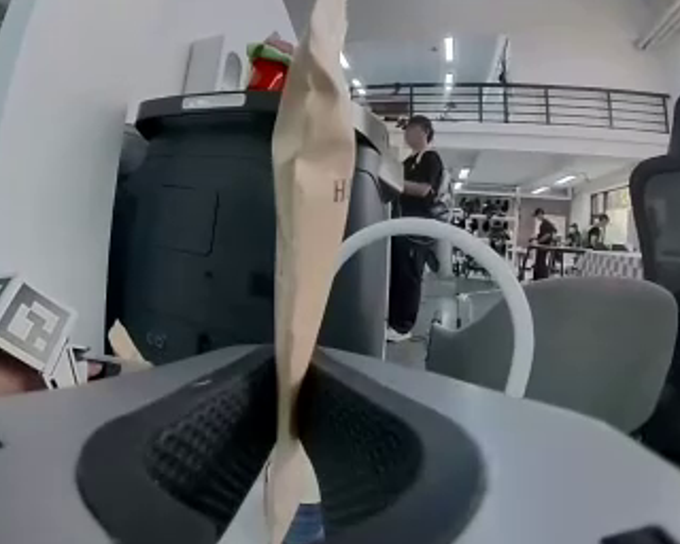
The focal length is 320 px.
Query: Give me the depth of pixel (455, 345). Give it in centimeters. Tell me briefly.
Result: The z-distance from the camera to pixel (455, 345) is 58.3cm.
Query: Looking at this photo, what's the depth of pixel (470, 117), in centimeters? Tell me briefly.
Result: In this image, the depth of pixel (470, 117) is roughly 521.4cm.
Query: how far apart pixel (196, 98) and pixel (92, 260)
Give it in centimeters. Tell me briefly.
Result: The segment joining pixel (196, 98) and pixel (92, 260) has a length of 36.7cm.
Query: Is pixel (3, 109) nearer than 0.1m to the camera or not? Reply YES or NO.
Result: NO.
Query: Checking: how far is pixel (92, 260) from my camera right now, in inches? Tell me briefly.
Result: From where the picture was taken, pixel (92, 260) is about 20.0in away.
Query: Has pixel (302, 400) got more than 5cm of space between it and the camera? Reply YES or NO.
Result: YES.
